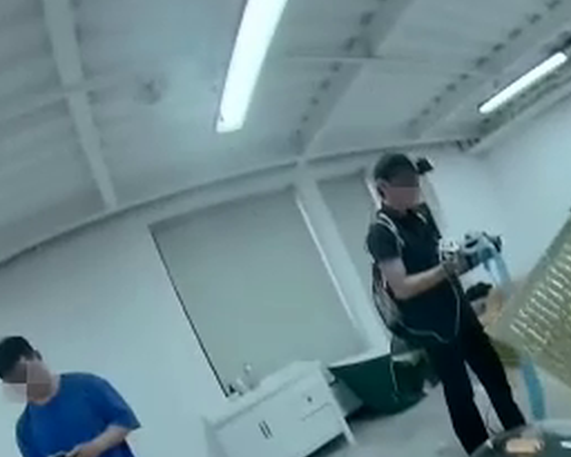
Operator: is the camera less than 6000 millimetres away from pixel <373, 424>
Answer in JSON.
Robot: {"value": true}
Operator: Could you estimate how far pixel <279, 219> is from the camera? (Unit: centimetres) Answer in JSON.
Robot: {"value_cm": 376.8}
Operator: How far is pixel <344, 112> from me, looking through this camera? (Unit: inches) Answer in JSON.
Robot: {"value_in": 139.4}
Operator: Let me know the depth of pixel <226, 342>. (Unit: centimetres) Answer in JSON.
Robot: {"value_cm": 309.6}
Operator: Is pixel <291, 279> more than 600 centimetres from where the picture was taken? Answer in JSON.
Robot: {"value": false}
